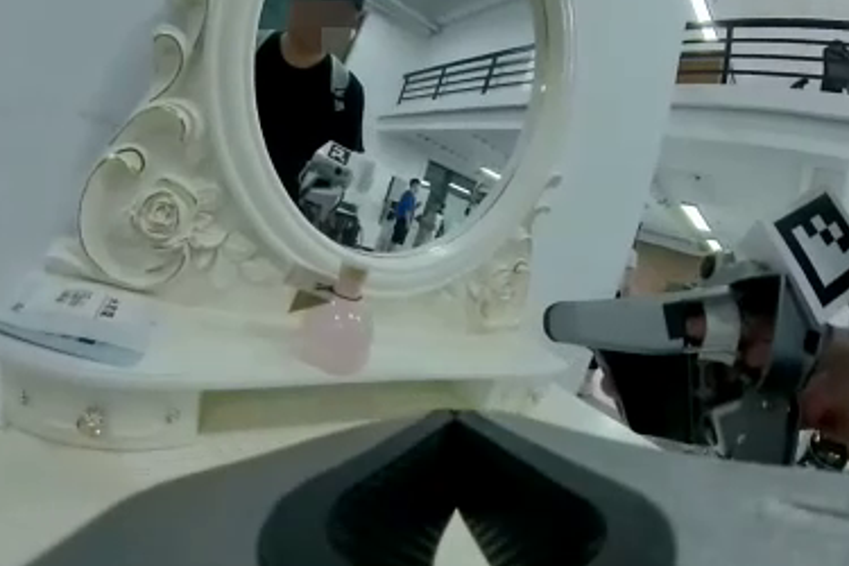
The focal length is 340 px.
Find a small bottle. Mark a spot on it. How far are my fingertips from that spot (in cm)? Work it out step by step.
Where the fingertips would meet: at (469, 398), depth: about 11.0 cm
Small bottle: at (331, 340), depth: about 31.6 cm
Ahead = object depth - fingertip depth = 31.6 - 11.0 = 20.6 cm
Right of the fingertips: about -11.9 cm
Down from the fingertips: about 4.4 cm
Distance = sqrt(ahead^2 + right^2 + down^2) = sqrt(20.6^2 + (-11.9)^2 + 4.4^2) = 24.2 cm
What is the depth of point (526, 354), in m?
0.57
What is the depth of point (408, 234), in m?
0.50
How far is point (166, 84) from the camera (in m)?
0.25
